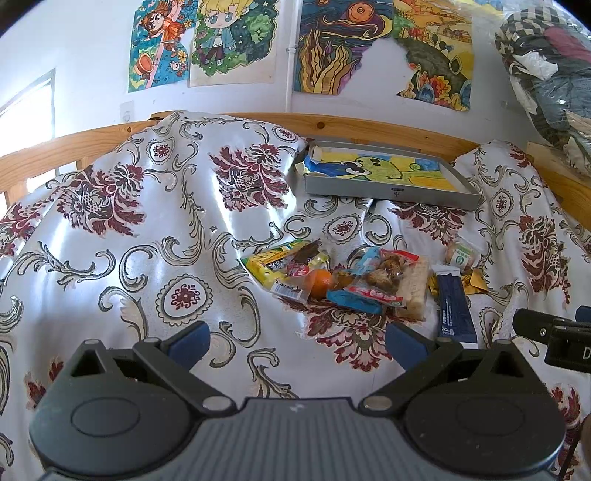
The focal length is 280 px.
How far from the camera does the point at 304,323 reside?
0.853ft

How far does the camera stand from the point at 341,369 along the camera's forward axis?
0.733 ft

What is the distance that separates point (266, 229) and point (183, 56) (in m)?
0.661

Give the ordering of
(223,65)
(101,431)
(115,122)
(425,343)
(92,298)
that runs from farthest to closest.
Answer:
(115,122) → (223,65) → (92,298) → (425,343) → (101,431)

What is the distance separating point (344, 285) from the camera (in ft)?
1.070

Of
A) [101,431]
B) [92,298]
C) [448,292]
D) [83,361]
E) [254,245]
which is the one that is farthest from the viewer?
[254,245]

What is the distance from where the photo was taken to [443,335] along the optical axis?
249 mm

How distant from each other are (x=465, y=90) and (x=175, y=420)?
0.920 meters

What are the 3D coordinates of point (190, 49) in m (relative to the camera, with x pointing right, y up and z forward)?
(-0.325, 0.621, 0.597)

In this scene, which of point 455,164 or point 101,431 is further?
point 455,164

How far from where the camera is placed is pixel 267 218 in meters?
0.419

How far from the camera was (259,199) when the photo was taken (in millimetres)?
438

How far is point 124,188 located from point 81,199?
8.4 centimetres

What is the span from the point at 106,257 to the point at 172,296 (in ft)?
0.291

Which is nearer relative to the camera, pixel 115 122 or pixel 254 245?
pixel 254 245

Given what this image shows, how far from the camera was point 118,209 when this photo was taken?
1.052ft

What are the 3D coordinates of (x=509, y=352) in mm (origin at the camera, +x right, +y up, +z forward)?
(74, -33, 71)

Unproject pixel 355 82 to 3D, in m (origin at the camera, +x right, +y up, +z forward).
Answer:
(0.155, 0.478, 0.631)

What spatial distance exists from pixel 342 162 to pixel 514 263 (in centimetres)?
44.3

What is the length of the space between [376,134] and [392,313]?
52.4 centimetres

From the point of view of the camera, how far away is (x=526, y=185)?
1.310 feet

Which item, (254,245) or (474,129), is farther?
(474,129)

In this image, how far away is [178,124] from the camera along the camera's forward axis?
470 millimetres
